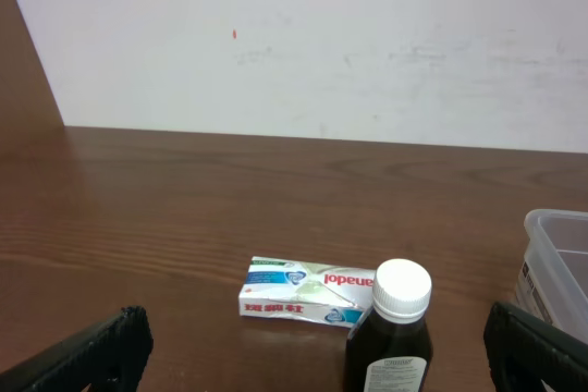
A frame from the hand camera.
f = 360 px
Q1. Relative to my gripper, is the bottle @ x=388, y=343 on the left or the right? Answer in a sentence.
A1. Measured against the claw, the bottle @ x=388, y=343 lies right.

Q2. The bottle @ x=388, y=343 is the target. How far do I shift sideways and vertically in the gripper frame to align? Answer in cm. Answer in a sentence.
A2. To center the bottle @ x=388, y=343 on the tool axis, the gripper moves 4.3 centimetres to the right and 8.4 centimetres down.

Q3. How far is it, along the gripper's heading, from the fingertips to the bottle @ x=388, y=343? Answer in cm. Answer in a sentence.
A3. Along the gripper's pointing direction, the bottle @ x=388, y=343 lies ahead of the fingertips by 6.7 centimetres.

